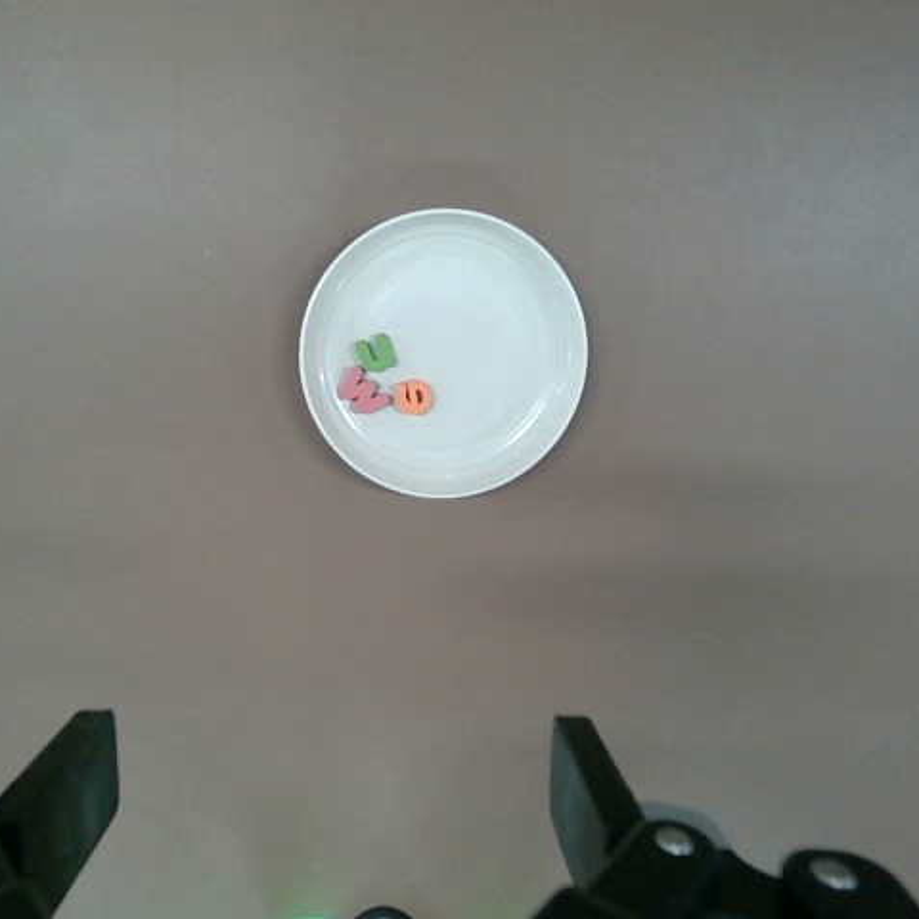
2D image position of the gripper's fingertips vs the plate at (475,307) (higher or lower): lower
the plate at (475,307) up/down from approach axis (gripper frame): 12.6 cm up
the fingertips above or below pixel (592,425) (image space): below
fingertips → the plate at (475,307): 40.2 cm
